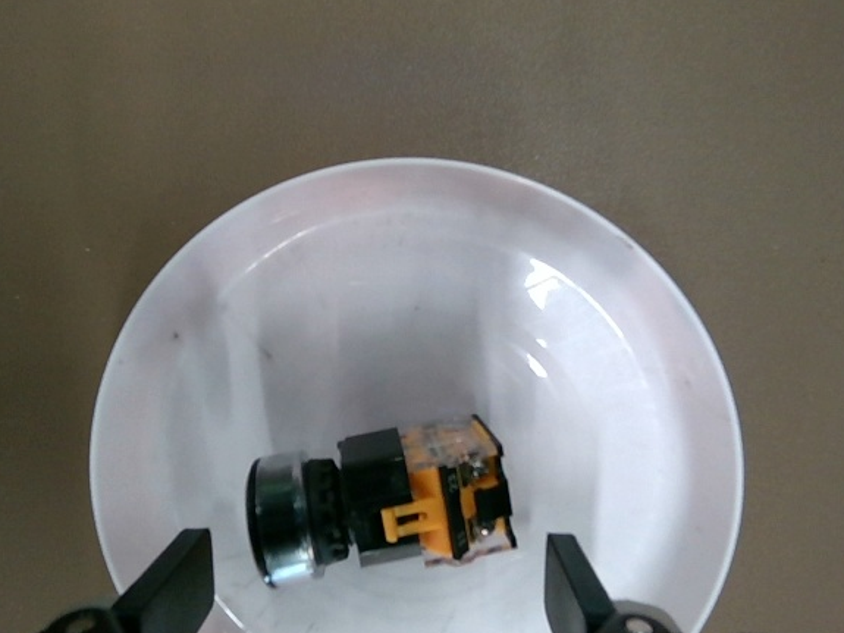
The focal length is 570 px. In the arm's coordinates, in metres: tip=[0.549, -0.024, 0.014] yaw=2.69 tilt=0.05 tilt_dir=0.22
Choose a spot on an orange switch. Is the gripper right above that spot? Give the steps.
Orange switch: pixel (416, 505)
Going straight down, the gripper lands at: (384, 547)
Offset right in the image ≈ 0.011 m
Offset up in the image ≈ 0.020 m
Image right, in the arm's axes = (cos(yaw), sin(yaw)) = (cos(2.69), sin(2.69)) = (-0.900, 0.436)
Image up, in the arm's axes = (-sin(yaw), cos(yaw)) = (-0.436, -0.900)
Move = offset right × image right + offset up × image up = 0.011 × (-0.900, 0.436) + 0.020 × (-0.436, -0.900) = (-0.019, -0.013) m
Target = tip + move = (0.549, -0.024) + (-0.019, -0.013) = (0.530, -0.037) m
Length of the move = √((-0.019)² + (-0.013)²) = 0.023 m
Lined up (within 0.02 m)? 0.023 ≥ 0.02, so no
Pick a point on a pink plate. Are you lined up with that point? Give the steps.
Pink plate: pixel (389, 279)
Going straight down, the gripper lands at: (384, 547)
Offset right in the image ≈ 0.002 m
Offset up in the image ≈ 0.076 m
Image right, in the arm's axes = (cos(yaw), sin(yaw)) = (cos(2.69), sin(2.69)) = (-0.900, 0.436)
Image up, in the arm's axes = (-sin(yaw), cos(yaw)) = (-0.436, -0.900)
Move = offset right × image right + offset up × image up = 0.002 × (-0.900, 0.436) + 0.076 × (-0.436, -0.900) = (-0.035, -0.068) m
Target = tip + move = (0.549, -0.024) + (-0.035, -0.068) = (0.514, -0.092) m
Length of the move = √((-0.035)² + (-0.068)²) = 0.076 m
Lined up (within 0.02 m)? 0.076 ≥ 0.02, so no
